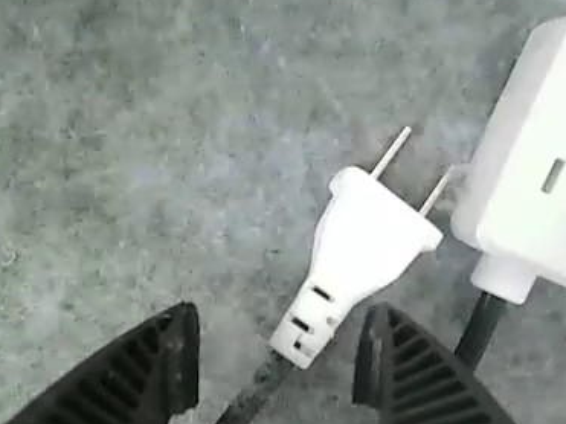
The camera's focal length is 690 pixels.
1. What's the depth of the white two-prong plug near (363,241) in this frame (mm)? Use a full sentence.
The estimated depth of the white two-prong plug near (363,241) from the camera is 143 millimetres.
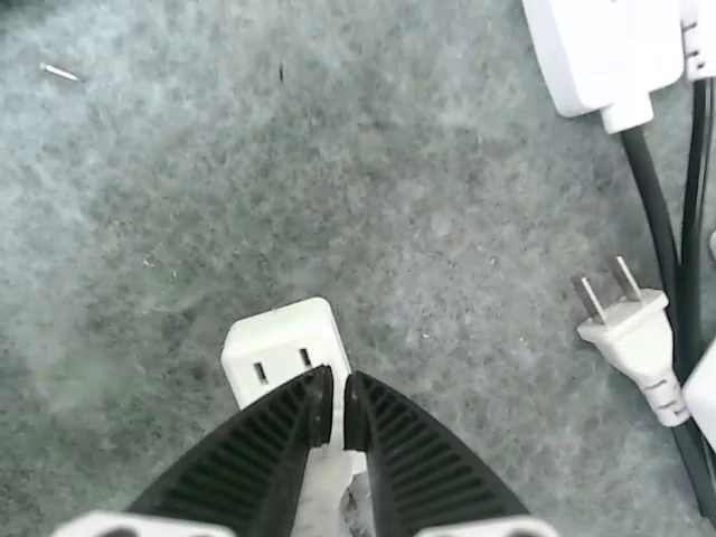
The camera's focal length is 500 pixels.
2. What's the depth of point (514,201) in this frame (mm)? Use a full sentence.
The estimated depth of point (514,201) from the camera is 146 millimetres.
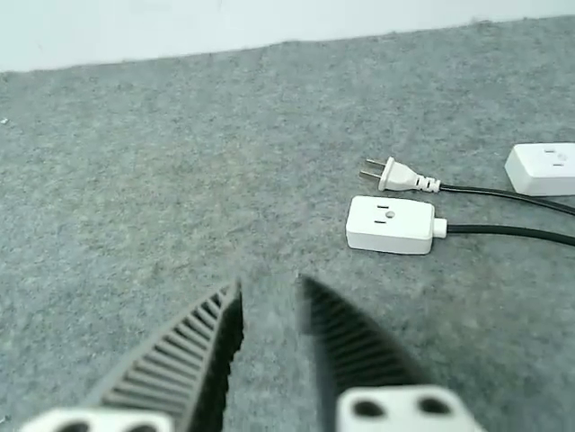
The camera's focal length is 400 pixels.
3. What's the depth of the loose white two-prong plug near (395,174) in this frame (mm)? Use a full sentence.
The estimated depth of the loose white two-prong plug near (395,174) from the camera is 282 millimetres.
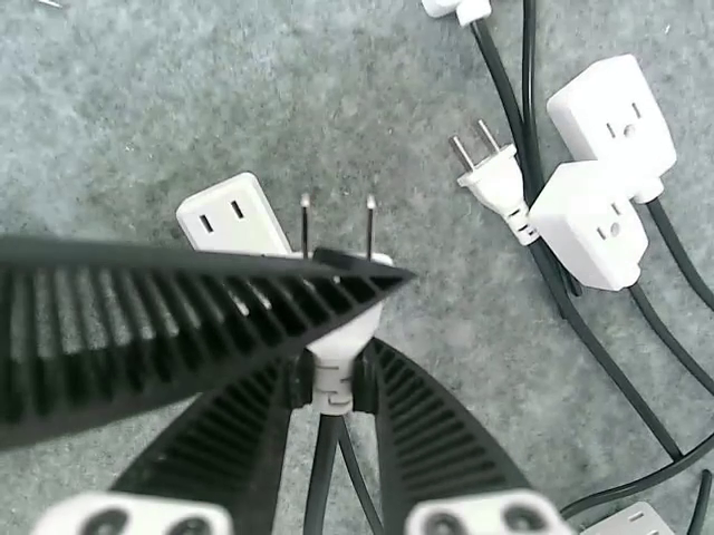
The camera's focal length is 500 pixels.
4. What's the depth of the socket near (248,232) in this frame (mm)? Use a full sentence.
The estimated depth of the socket near (248,232) from the camera is 183 millimetres.
